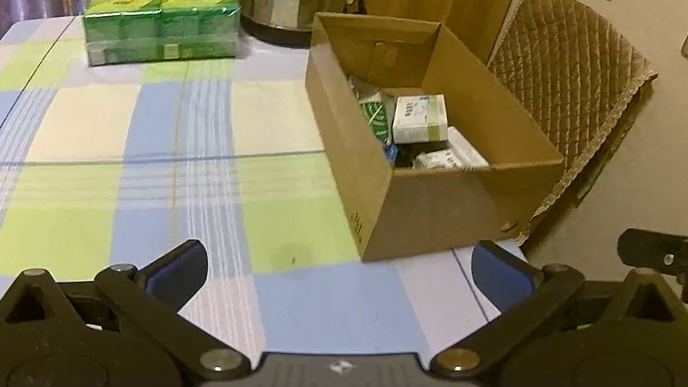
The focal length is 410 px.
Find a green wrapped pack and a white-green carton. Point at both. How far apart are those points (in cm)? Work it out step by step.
Green wrapped pack: pixel (160, 17), depth ≈ 57.7 cm
White-green carton: pixel (420, 117), depth ≈ 54.0 cm
Difference across the image ≈ 42.7 cm
Depth difference = 57.7 - 54.0 = 3.7 cm
Total distance = √(difference across the image² + depth difference²) = √(42.7² + 3.7²) = 42.9 cm
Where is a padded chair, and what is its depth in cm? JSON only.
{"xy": [570, 92], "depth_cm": 80.0}
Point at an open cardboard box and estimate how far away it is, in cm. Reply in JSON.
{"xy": [435, 217], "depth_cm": 38.6}
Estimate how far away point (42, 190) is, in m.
0.386
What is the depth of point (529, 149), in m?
0.448
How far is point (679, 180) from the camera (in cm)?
60.3
